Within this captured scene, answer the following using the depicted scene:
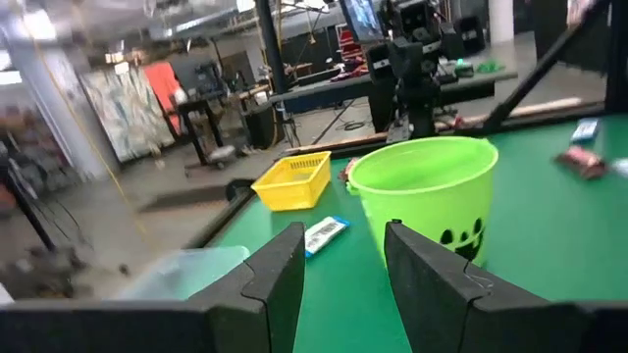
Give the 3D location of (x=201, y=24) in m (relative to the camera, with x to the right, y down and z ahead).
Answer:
(-1.718, -2.323, 4.711)

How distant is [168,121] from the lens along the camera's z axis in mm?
5019

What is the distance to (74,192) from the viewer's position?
5.282 meters

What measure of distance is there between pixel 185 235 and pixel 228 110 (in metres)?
3.081

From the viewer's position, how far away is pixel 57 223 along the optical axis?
137.80 inches

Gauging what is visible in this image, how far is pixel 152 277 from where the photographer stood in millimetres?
365

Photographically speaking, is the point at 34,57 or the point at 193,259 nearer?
the point at 193,259

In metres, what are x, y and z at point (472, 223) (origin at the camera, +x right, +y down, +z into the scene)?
(0.141, 0.040, 0.287)

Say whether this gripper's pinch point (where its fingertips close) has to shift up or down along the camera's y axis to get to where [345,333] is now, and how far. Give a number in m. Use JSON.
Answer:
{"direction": "down", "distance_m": 0.123}

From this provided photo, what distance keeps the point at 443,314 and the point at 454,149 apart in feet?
1.091

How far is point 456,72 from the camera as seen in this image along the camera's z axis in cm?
103.3

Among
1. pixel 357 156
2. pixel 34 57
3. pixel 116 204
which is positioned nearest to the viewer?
pixel 357 156

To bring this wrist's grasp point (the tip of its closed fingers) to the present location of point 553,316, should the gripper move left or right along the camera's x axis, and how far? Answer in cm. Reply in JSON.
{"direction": "right", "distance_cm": 1.9}

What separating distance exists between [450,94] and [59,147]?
5630mm

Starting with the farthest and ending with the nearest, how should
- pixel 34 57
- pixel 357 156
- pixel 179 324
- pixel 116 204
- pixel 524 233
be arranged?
pixel 34 57, pixel 116 204, pixel 357 156, pixel 524 233, pixel 179 324

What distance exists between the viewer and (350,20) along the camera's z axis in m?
1.063

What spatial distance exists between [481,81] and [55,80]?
227.64 inches

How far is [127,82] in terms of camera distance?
4.813m

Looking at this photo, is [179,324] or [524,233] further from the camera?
[524,233]

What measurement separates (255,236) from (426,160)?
0.938 ft

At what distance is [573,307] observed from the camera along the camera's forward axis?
3.7cm

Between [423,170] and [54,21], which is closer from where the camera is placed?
[423,170]

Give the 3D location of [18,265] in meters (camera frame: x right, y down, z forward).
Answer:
(-2.603, 0.748, 2.744)

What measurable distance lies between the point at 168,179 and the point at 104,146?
1.689m

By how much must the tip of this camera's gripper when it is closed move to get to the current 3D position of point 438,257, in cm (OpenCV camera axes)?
(1.9, 0.0, -3.2)

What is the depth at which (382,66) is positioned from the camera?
1.757ft

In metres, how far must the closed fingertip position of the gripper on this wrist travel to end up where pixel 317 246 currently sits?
0.322
